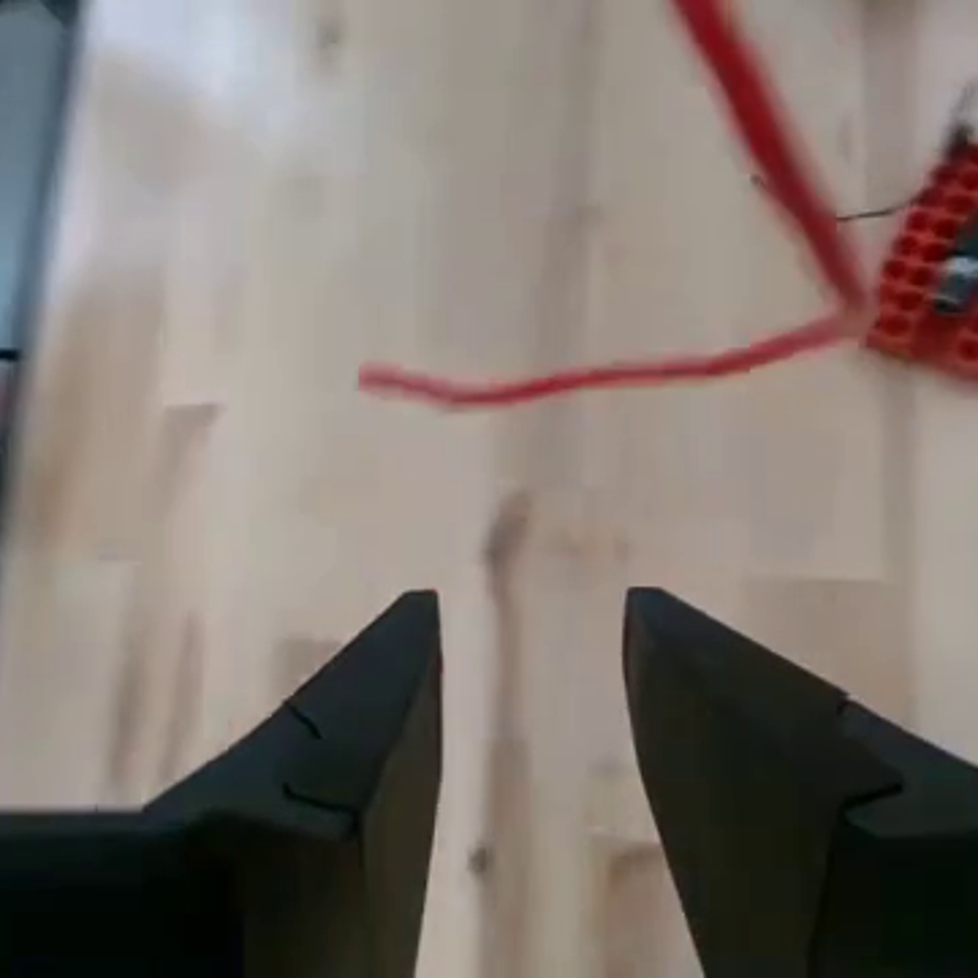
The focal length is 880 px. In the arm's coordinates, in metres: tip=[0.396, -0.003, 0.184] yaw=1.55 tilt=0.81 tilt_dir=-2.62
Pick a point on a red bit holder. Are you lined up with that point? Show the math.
Red bit holder: at (973, 343)
Where the gripper would land if lowered vertically: (773, 711)
Gap right in the image: about 0.067 m
Gap up in the image: about 0.097 m
Image right, in the arm's axes = (cos(yaw), sin(yaw)) = (cos(1.55), sin(1.55)) = (0.021, 1.000)
Image up, in the arm's axes = (-sin(yaw), cos(yaw)) = (-1.000, 0.021)
Move = gap right * image right + gap up * image up = 0.067 * (0.021, 1.000) + 0.097 * (-1.000, 0.021) = (-0.096, 0.069) m
Target = tip + move = (0.396, -0.003) + (-0.096, 0.069) = (0.300, 0.066) m
Length of the move = sqrt((-0.096)^2 + 0.069^2) = 0.118 m
Lined up (within 0.02 m)? 0.118 >= 0.02, so no
